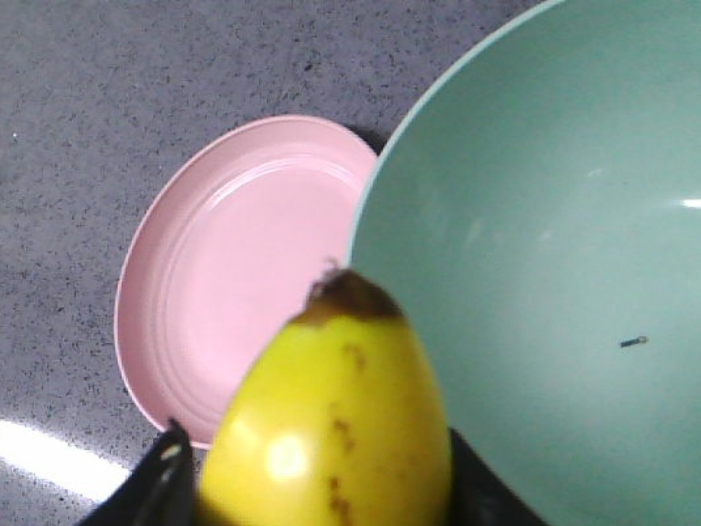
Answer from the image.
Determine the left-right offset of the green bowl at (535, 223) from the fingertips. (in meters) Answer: Should be 0.104 m to the right.
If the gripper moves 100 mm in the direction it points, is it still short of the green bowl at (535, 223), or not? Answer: Yes.
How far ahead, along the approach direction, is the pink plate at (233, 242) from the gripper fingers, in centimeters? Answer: The pink plate at (233, 242) is 29.4 cm ahead.
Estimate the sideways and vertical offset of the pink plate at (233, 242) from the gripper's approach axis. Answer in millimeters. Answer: Move the gripper 39 mm to the left and 37 mm down.
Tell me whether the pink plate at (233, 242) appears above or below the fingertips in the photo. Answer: The pink plate at (233, 242) appears above the fingertips in the photo.
